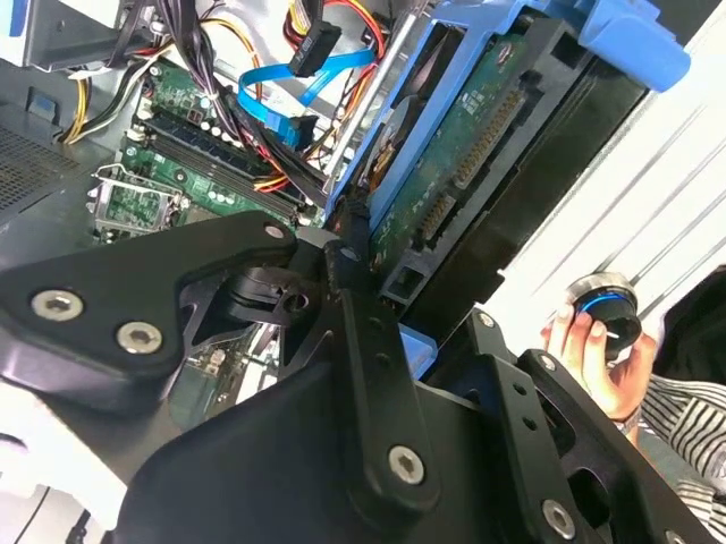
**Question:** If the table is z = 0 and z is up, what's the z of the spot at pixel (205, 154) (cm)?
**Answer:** Approx. 3.4cm

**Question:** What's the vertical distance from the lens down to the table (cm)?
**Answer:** Approx. 38.1cm

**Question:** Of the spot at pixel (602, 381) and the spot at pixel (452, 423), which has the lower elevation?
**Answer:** The spot at pixel (602, 381)

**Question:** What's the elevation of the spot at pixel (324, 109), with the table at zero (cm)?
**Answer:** Approx. 0.0cm

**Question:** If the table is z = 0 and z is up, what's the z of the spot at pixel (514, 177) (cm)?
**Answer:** Approx. 28.3cm

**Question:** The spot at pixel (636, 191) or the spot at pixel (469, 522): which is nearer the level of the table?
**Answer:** The spot at pixel (636, 191)

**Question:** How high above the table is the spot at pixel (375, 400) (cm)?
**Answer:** Approx. 33.2cm

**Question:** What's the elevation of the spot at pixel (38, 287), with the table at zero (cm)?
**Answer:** Approx. 32.8cm

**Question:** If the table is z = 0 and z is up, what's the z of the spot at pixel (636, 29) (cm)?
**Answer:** Approx. 28.9cm

